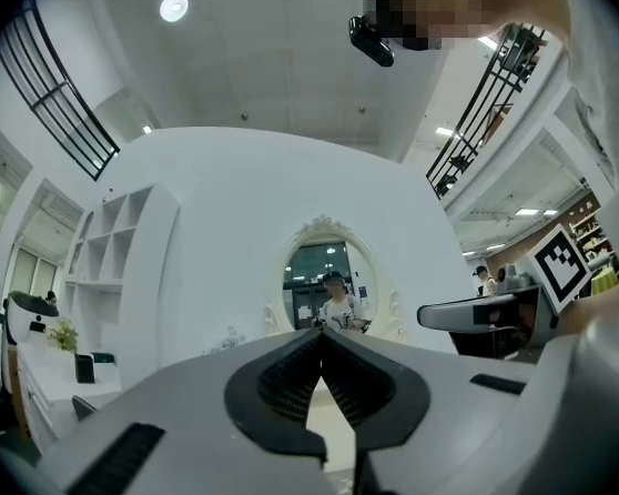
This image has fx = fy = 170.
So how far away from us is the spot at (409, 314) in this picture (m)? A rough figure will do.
0.69 m.
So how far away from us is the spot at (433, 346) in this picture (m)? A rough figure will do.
0.64 m.
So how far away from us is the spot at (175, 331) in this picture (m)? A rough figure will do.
0.68 m.
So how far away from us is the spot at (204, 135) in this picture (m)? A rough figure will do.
1.17 m.
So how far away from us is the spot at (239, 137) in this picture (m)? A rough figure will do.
1.14 m.
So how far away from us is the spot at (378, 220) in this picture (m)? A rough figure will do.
0.86 m.
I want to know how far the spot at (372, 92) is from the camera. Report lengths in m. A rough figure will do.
2.52 m.
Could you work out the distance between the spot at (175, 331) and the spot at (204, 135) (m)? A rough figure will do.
1.50 m.
